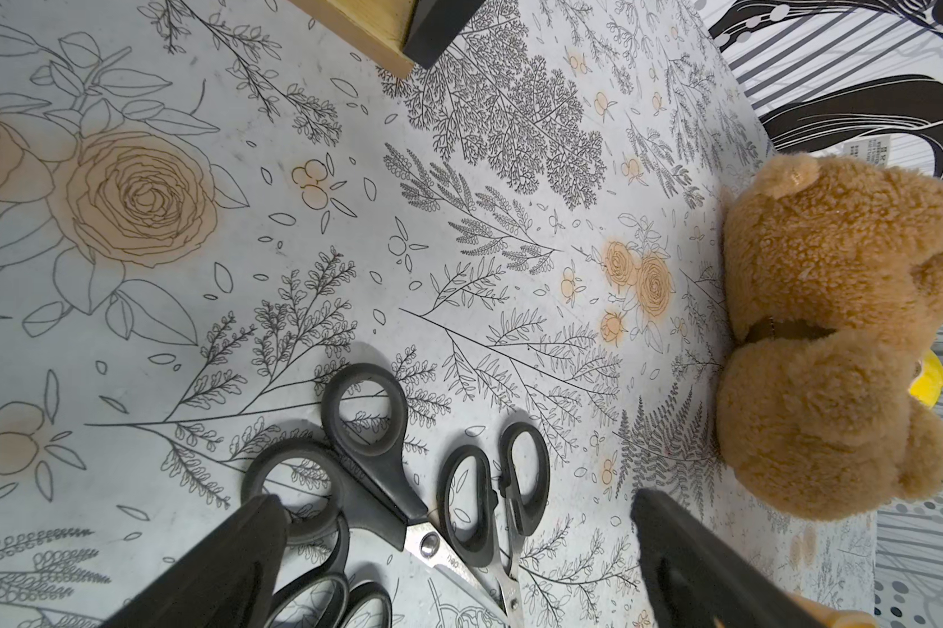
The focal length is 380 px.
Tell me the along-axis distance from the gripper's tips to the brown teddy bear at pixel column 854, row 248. 16.7 cm
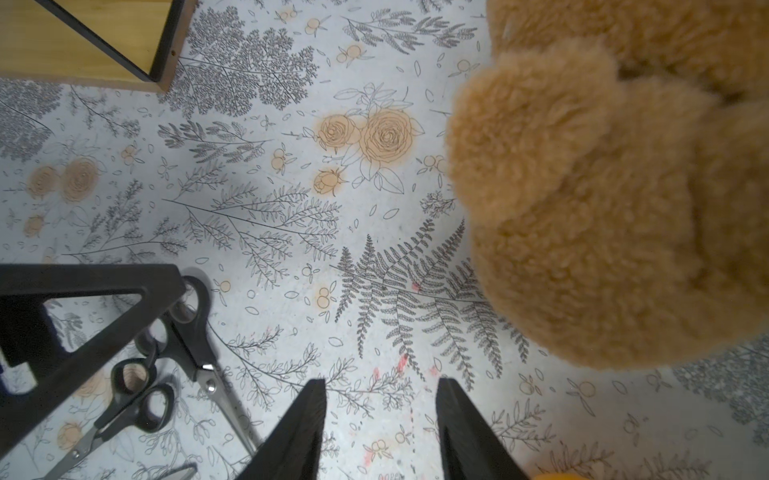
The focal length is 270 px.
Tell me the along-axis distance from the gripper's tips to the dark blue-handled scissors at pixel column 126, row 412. 5.8 cm
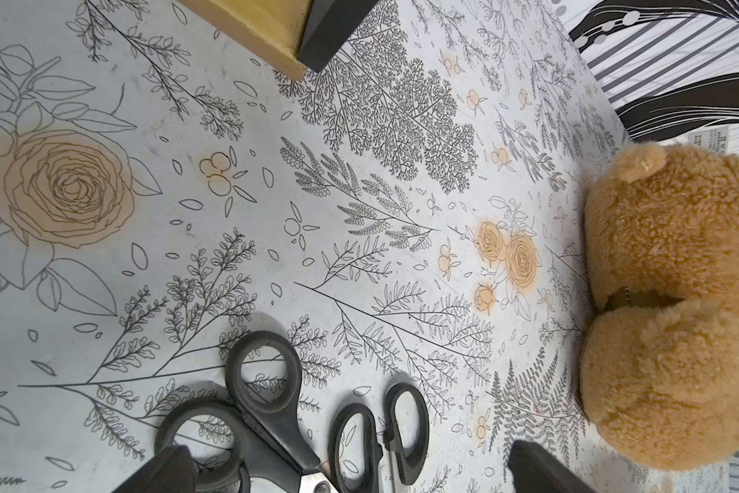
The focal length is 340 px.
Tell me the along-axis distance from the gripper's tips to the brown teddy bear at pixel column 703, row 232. 16.9 cm
